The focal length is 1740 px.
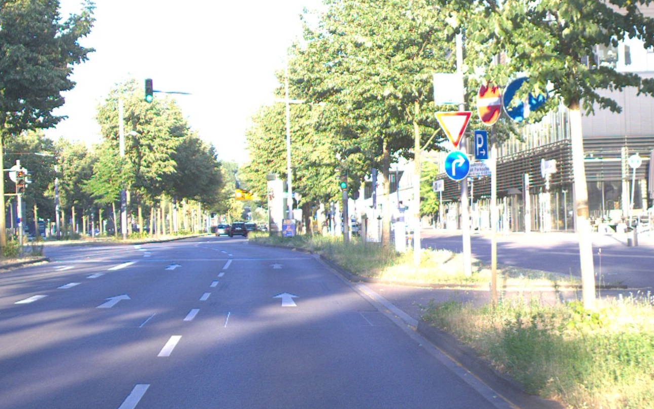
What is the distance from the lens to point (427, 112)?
129ft

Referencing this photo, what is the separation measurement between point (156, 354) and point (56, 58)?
29.3m

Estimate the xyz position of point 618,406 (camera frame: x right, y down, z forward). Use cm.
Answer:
(192, 133, 1145)

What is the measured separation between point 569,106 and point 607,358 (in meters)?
5.39

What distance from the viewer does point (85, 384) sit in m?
15.7

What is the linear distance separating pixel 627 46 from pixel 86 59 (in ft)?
105

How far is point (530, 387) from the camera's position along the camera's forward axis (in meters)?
13.1

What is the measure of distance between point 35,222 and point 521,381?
4888 centimetres

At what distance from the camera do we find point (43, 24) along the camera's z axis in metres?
46.3

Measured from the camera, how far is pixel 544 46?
18.5m

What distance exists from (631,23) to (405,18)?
2115 cm

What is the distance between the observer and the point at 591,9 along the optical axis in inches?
687

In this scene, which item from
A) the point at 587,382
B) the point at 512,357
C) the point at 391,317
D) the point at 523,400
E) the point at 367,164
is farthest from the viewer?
the point at 367,164

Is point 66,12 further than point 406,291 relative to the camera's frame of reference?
Yes

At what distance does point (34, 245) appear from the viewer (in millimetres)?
57908

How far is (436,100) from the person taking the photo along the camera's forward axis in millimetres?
39159

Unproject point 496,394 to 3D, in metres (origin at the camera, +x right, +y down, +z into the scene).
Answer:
(1.44, 1.60, 14.71)

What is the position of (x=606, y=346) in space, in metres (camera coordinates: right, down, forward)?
(2.41, 1.22, 14.94)

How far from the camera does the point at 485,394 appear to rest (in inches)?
574

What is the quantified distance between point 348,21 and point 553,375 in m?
34.8

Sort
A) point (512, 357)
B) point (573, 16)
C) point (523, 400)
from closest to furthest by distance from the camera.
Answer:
point (523, 400)
point (512, 357)
point (573, 16)
